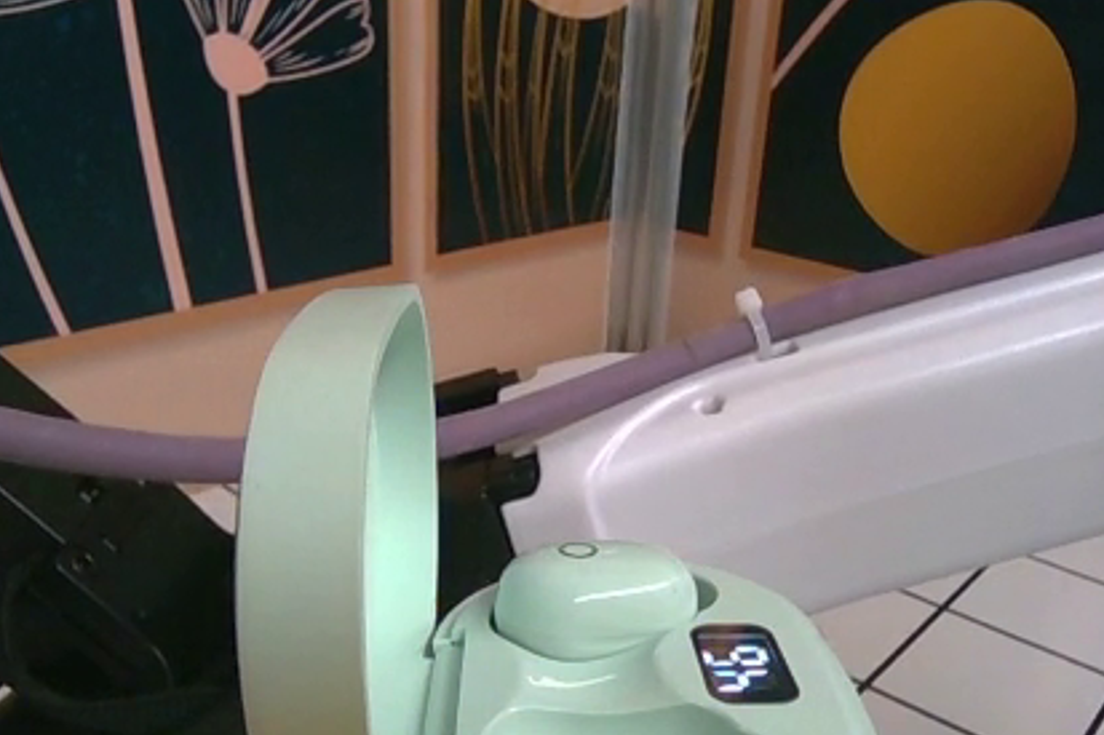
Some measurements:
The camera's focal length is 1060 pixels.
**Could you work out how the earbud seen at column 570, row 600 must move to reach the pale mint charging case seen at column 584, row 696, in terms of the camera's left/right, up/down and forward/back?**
0.002 metres to the right, 0.008 metres down, 0.007 metres back

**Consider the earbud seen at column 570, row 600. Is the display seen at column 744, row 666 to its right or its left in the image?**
right

